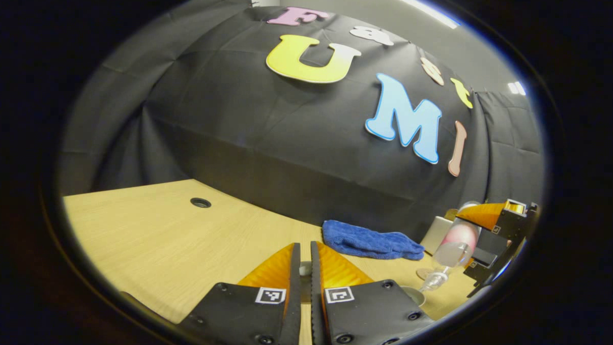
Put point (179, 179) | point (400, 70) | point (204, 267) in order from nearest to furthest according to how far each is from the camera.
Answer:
1. point (204, 267)
2. point (179, 179)
3. point (400, 70)

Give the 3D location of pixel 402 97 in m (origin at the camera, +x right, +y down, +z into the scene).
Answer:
(0.386, -0.342, 0.505)

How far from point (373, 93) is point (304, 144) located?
1.120 ft

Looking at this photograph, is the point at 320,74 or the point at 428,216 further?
the point at 428,216

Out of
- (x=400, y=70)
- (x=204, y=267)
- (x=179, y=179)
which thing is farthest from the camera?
(x=400, y=70)

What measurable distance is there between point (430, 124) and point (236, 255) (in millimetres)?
802

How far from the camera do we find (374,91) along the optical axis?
499mm

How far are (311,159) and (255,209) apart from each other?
247mm

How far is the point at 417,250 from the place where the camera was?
0.376 m

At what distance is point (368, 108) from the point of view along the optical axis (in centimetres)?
50.0

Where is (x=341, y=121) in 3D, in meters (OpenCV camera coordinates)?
(0.113, -0.187, 0.497)

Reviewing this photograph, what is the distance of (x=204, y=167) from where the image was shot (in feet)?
1.559

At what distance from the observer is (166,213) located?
21.6 cm

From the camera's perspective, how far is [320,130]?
494 mm

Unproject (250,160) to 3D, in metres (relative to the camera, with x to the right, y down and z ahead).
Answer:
(-0.175, -0.042, 0.482)

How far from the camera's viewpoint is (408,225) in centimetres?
53.0

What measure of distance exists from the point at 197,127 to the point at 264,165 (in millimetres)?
285

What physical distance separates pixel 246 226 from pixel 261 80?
1.661 feet

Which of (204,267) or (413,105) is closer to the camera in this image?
(204,267)

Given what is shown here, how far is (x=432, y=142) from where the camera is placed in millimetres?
516

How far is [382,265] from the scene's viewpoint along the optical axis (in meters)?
0.312

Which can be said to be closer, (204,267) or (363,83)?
(204,267)

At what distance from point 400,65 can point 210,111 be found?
2.723 feet
